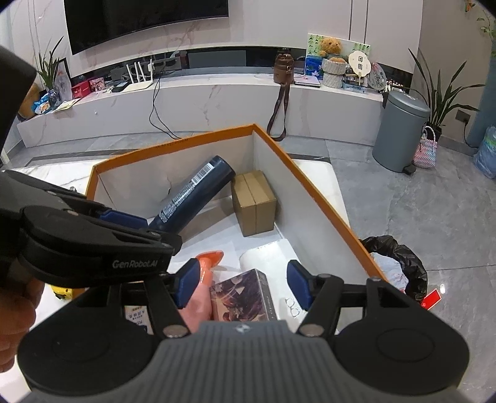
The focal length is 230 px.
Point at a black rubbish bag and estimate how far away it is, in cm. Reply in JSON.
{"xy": [396, 263], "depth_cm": 40.2}
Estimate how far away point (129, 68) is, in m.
1.216
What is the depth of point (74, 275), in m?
0.068
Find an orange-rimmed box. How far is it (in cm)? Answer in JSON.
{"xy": [308, 187], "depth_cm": 20.5}
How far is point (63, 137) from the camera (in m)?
1.448
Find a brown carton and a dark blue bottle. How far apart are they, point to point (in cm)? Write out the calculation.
Brown carton: pixel (254, 205), depth ≈ 26.0 cm
Dark blue bottle: pixel (192, 192), depth ≈ 26.9 cm
Offset in the image plane ≈ 7.4 cm
Depth offset = 26.9 - 26.0 = 0.9 cm
Straight-line distance = √(offset in the image plane² + depth offset²) = √(7.4² + 0.9²) = 7.5 cm
